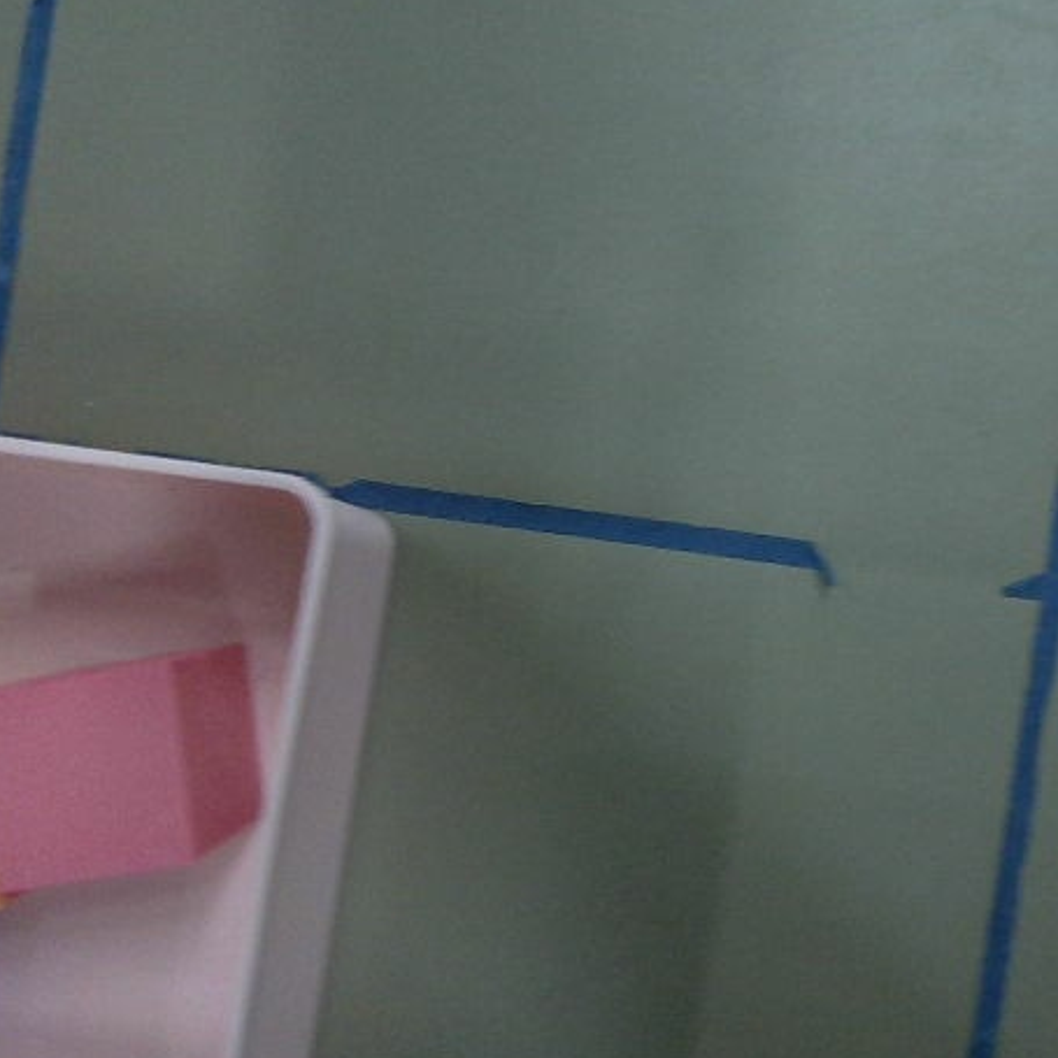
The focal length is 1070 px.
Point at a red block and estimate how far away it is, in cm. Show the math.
Pixel: (119, 770)
Edge pixels: (104, 665), (136, 871)
Size in the image = √((136 − 104)² + (871 − 665)²) = 208 px
Actual size ≈ 6.3 cm
Depth = focal length × actual size / size in the image = 1070 × 6.3 / 208 = 32.4 cm
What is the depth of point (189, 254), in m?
0.390
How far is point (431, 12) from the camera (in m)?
0.392
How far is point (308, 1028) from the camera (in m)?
0.373
